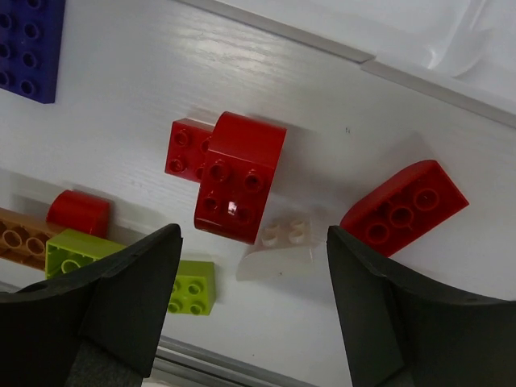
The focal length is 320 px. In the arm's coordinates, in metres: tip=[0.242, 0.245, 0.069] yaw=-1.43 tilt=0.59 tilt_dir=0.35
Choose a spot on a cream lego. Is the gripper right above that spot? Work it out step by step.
Cream lego: pixel (278, 256)
Going straight down, the gripper lands at: (257, 221)
Error right in the picture: about 0.009 m
Error up in the picture: about -0.028 m
Picture right, in the arm's axes = (cos(yaw), sin(yaw)) = (cos(-1.43), sin(-1.43)) = (0.140, -0.990)
Picture up, in the arm's axes = (-sin(yaw), cos(yaw)) = (0.990, 0.140)
Move = error right * picture right + error up * picture up = 0.009 * (0.140, -0.990) + (-0.028) * (0.990, 0.140) = (-0.026, -0.013) m
Goal = tip + move = (0.242, 0.245) + (-0.026, -0.013) = (0.216, 0.232) m
Distance to move = sqrt((-0.026)^2 + (-0.013)^2) = 0.029 m
Lined up (within 0.02 m)? 0.029 >= 0.02, so no
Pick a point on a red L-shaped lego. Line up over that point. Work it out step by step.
Red L-shaped lego: pixel (234, 181)
Going straight down, the gripper lands at: (257, 221)
Error right in the picture: about -0.011 m
Error up in the picture: about 0.021 m
Picture right, in the arm's axes = (cos(yaw), sin(yaw)) = (cos(-1.43), sin(-1.43)) = (0.140, -0.990)
Picture up, in the arm's axes = (-sin(yaw), cos(yaw)) = (0.990, 0.140)
Move = error right * picture right + error up * picture up = -0.011 * (0.140, -0.990) + 0.021 * (0.990, 0.140) = (0.019, 0.014) m
Goal = tip + move = (0.242, 0.245) + (0.019, 0.014) = (0.261, 0.259) m
Distance to move = sqrt(0.019^2 + 0.014^2) = 0.024 m
Lined up to begin with (within 0.02 m)? 0.024 >= 0.02, so no
